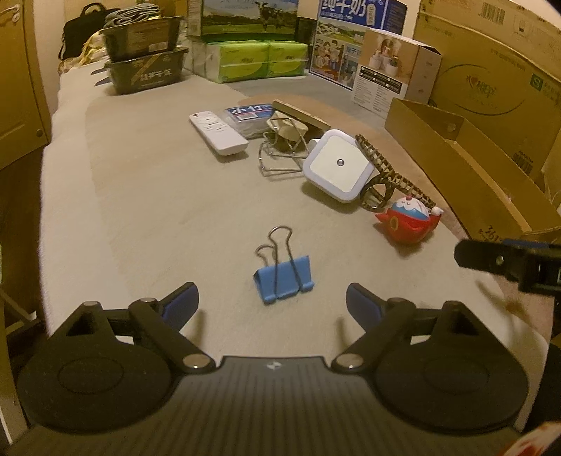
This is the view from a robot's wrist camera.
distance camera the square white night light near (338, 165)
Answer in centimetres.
26 cm or so.
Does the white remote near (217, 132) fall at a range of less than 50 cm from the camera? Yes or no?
yes
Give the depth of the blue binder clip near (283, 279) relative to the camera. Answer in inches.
It's roughly 7 in from the lens.
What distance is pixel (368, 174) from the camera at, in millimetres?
Approximately 248 mm.
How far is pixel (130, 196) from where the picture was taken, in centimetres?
Its depth is about 25 cm.
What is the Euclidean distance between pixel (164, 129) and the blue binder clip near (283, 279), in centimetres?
It's about 30 cm.
